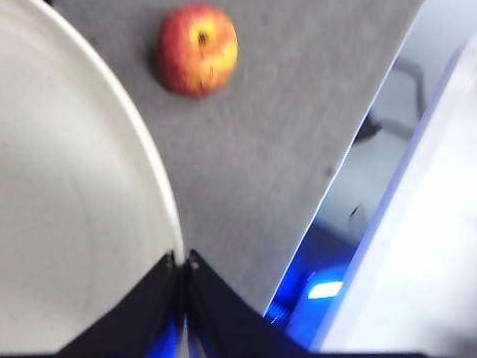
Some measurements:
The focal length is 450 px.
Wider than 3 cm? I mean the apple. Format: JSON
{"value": true}

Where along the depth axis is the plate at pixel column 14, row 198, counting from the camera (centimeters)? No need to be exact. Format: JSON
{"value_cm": 17}

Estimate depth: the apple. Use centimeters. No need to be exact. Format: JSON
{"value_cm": 40}

